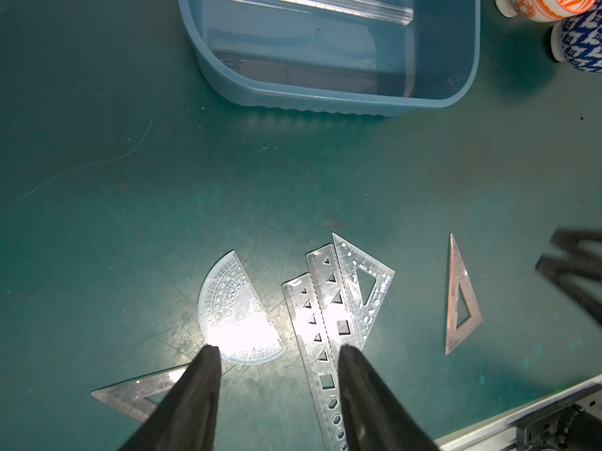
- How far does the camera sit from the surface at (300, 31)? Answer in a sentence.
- The surface at (300, 31) sits 0.230 m from the camera.
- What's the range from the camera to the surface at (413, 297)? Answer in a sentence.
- The z-distance from the camera to the surface at (413, 297) is 0.301 m.
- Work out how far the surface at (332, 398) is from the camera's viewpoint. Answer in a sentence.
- The camera sees the surface at (332, 398) at a depth of 0.269 m.
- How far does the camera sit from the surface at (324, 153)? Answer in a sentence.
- In camera coordinates, the surface at (324, 153) has a depth of 0.249 m.
